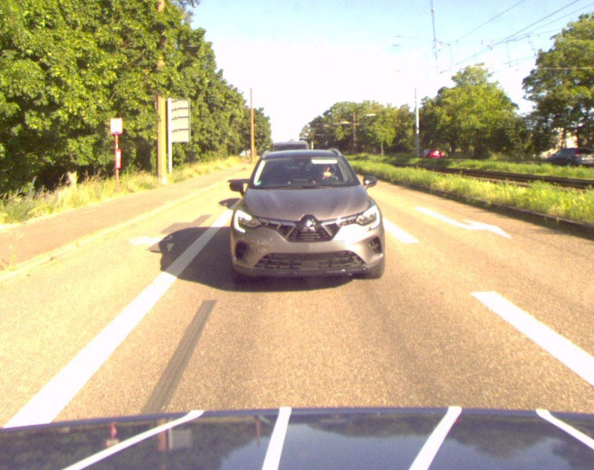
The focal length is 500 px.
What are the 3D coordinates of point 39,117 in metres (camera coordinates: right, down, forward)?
(-6.07, -2.77, 11.40)

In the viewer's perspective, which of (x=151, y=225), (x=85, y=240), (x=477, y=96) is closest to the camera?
(x=85, y=240)

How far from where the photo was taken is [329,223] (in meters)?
5.35

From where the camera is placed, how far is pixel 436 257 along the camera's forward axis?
7824 millimetres

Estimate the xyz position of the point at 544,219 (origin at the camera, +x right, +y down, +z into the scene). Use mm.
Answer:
(4953, -377, 10243)

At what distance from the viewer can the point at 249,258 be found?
5.39m

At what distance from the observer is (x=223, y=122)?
46.0 metres

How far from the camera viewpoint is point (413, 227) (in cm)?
1074

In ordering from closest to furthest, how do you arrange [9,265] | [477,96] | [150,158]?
[9,265] < [150,158] < [477,96]

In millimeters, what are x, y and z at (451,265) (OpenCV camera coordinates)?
(2189, 395, 7324)

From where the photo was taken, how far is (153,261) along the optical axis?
26.7 ft

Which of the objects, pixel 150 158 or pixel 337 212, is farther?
pixel 150 158

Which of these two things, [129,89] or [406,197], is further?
[129,89]

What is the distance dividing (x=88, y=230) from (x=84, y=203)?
5.01 metres

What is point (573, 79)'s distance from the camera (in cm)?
4635

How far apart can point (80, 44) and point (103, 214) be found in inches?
185

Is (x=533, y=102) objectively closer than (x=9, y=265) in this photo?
No

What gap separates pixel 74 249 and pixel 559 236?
28.6 ft

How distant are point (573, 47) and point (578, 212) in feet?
128

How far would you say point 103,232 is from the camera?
10838 millimetres

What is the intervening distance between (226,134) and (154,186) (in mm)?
24484

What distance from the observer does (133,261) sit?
8.27m

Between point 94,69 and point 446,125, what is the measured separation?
234ft
